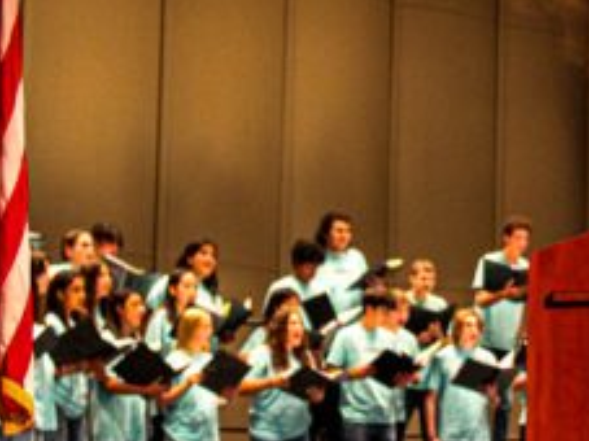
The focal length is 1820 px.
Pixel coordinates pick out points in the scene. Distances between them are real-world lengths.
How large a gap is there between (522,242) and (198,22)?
354 cm

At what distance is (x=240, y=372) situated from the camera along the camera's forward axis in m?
11.1

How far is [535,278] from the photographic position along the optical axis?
4.26m

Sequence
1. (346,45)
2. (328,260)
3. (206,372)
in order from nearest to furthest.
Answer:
(206,372), (328,260), (346,45)

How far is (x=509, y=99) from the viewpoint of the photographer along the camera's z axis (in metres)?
16.9

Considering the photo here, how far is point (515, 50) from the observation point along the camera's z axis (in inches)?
667

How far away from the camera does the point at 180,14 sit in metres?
15.3

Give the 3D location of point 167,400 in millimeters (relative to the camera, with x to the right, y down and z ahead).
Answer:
(-778, 1107, 11224)

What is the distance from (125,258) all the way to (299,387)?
363 cm

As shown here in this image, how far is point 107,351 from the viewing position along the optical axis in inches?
404

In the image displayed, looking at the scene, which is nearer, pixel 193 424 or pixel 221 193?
pixel 193 424

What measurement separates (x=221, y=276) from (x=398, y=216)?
1922 millimetres

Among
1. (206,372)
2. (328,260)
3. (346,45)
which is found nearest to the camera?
(206,372)

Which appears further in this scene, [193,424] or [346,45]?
[346,45]

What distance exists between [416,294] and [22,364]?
9.00 m

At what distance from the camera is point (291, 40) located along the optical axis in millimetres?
15888

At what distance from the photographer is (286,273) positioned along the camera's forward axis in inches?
619

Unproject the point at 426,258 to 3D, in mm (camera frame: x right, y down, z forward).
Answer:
(1197, 340, 16411)

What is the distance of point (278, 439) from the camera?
1182cm

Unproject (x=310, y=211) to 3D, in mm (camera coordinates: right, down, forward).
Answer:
(138, -80, 15932)

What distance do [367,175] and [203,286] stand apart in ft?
13.8

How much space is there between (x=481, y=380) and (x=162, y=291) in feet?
7.46
